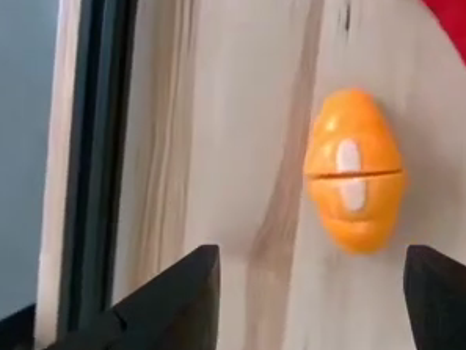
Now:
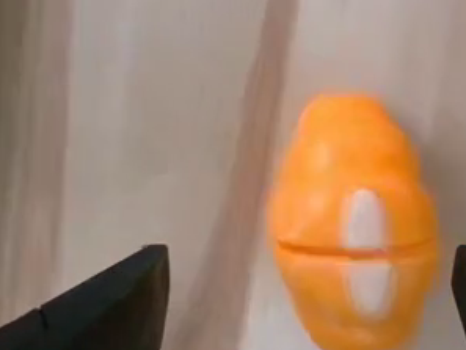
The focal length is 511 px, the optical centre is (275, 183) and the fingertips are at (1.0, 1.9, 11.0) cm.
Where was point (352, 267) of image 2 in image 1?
[342, 183]
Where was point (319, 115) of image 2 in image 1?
[331, 103]
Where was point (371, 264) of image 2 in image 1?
[354, 180]
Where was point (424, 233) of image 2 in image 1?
[388, 164]
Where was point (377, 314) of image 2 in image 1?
[361, 210]
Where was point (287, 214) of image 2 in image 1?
[311, 158]
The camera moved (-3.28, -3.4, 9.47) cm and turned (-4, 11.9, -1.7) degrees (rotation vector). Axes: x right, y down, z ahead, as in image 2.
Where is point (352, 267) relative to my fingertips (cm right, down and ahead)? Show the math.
In image 1: (342, 183)
Lens distortion: small
Corrected for the turn = (342, 183) rotated by (4, -11.9, 1.7) degrees = (236, 148)
Shift in y = 148 − 267 = -119 px
Pixels from centre = 148 − 183 = -35 px
Depth = (focal length × move down − pixels from centre × move ahead) ÷ shift = (511 × (-3.4) − (-35) × 9.47) ÷ (-119) = (-1737.4 − (-331.45)) ÷ (-119) = -1405.95 ÷ (-119) = 11.8 cm
Right of the camera = (x − centre x) × depth ÷ focal length = (352 − 275) × 11.8 ÷ 511 = 1.8 cm
Down from the camera = (y − centre y) × depth ÷ focal length = (267 − 183) × 11.8 ÷ 511 = 1.9 cm
From the fingertips = (right, down, depth) − fingertips = (1.8, 1.9, 11.8) − (1.0, 1.9, 11.0) = (0.8, 0.0, 0.8) cm
Between the fingers? maybe
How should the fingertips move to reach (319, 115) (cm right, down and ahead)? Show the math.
In image 1: (331, 103)
Lens distortion: small
Corrected for the turn = (331, 103) rotated by (4, -11.9, 1.7) degrees = (227, 66)
Shift in x = 227 − 319 = -92 px
Pixels from centre = 227 − 275 = -48 px
Depth = (focal length × move right − pixels from centre × move ahead) ÷ shift = (511 × (-3.28) − (-48) × 9.47) ÷ (-92) = (-1676.08 − (-454.56)) ÷ (-92) = -1221.52 ÷ (-92) = 13.3 cm
Right of the camera = (x − centre x) × depth ÷ focal length = (319 − 275) × 13.3 ÷ 511 = 1.1 cm
Down from the camera = (y − centre y) × depth ÷ focal length = (115 − 183) × 13.3 ÷ 511 = -1.8 cm
From the fingertips = (right, down, depth) − fingertips = (1.1, -1.8, 13.3) − (1.0, 1.9, 11.0) = (0.1, -3.7, 2.3) cm
Between the fingers? no
